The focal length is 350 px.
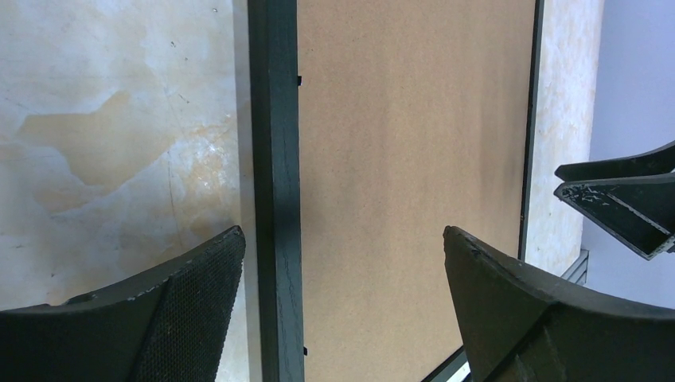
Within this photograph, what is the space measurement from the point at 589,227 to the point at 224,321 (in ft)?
2.749

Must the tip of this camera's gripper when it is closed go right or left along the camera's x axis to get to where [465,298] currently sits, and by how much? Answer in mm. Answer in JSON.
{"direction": "right", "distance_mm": 43}

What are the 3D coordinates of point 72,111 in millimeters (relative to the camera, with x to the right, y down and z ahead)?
(-86, -25, 108)

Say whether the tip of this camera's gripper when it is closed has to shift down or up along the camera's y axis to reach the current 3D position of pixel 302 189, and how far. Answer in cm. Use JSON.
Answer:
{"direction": "up", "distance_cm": 2.0}

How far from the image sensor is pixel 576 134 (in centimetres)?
56.9

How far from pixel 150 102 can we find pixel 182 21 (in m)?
0.033

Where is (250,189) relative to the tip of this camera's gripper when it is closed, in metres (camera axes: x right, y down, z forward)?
(-0.042, -0.020, 0.005)

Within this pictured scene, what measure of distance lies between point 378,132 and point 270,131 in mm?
73

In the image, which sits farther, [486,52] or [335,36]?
[486,52]

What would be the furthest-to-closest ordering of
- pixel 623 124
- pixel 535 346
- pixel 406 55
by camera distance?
pixel 623 124 > pixel 406 55 > pixel 535 346

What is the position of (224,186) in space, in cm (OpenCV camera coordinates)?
(-5.0, -0.2, 14.5)

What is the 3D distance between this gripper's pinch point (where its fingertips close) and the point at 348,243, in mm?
41

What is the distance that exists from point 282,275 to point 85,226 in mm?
79

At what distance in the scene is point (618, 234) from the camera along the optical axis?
0.272 m

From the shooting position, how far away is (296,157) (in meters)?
0.158

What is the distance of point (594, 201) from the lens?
0.917 ft

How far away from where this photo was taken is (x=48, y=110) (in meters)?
0.104

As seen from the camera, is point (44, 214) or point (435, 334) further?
point (435, 334)

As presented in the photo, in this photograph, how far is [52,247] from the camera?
10.7 centimetres

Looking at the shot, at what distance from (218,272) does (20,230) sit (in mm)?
59

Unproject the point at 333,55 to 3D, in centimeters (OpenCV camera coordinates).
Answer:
(-0.5, -6.8, 17.2)

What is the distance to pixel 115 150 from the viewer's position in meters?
0.117

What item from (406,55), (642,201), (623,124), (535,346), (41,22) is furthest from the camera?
(623,124)

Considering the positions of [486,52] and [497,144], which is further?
[497,144]

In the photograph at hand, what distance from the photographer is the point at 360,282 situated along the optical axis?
19.7cm

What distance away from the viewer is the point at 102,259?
0.384 ft

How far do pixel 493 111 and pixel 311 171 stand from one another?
0.684 ft
